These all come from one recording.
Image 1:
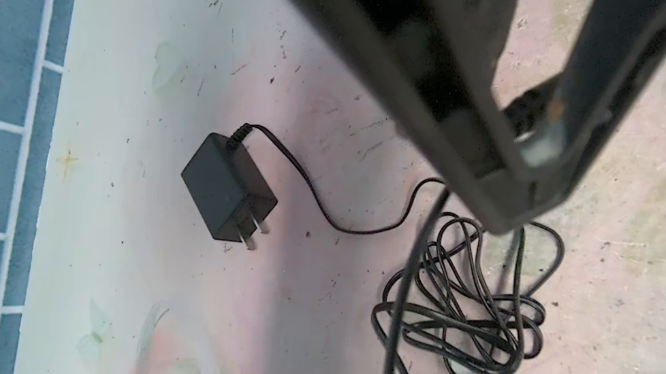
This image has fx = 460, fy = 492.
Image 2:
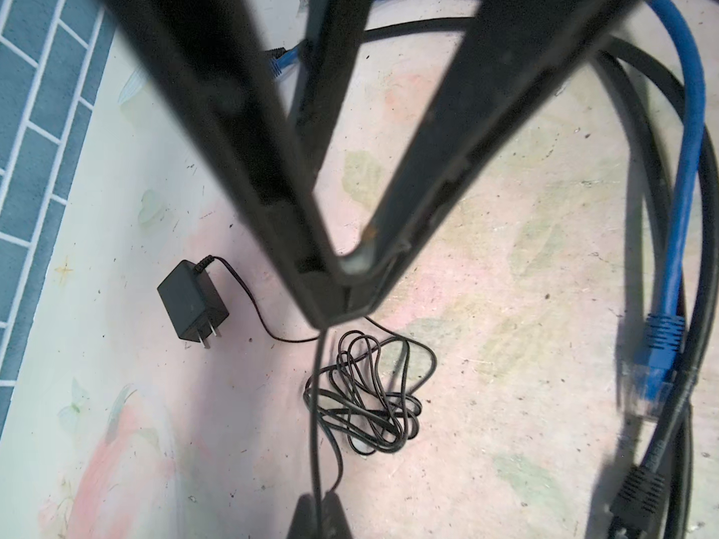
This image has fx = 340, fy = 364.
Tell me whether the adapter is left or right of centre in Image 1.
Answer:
left
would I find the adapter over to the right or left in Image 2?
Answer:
left
